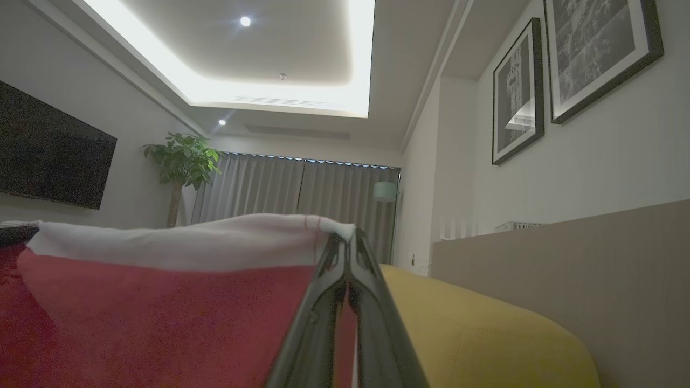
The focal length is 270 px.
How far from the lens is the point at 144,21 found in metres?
2.185

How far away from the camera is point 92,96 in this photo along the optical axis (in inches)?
91.11

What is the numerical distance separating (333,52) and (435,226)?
5.758ft

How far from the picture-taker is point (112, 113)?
2526 mm

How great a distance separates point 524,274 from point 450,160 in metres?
1.295

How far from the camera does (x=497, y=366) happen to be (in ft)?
1.460

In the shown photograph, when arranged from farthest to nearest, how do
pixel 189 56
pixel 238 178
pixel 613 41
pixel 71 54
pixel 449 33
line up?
pixel 238 178, pixel 189 56, pixel 71 54, pixel 449 33, pixel 613 41

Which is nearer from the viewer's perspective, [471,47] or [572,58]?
[572,58]

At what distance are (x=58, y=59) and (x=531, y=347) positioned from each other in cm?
339.9

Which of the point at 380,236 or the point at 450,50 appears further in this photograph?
the point at 380,236

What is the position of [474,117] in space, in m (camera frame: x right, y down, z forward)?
(0.955, -0.723, 1.948)

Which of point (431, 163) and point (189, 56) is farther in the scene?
point (189, 56)

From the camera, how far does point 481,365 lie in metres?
0.451

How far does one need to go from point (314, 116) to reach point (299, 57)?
0.913m

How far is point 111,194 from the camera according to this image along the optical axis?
2.611 meters

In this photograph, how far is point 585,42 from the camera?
2.897 ft

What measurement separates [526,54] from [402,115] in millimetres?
1832

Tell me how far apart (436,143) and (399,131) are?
158.1 cm

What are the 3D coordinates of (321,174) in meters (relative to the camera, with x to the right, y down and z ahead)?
(-0.367, -0.620, 4.000)

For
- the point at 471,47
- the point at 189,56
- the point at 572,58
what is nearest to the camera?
the point at 572,58

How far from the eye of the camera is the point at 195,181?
3.217 metres

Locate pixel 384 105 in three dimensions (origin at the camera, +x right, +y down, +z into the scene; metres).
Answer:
(0.434, -1.218, 2.929)

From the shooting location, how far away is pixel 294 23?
207.3 centimetres
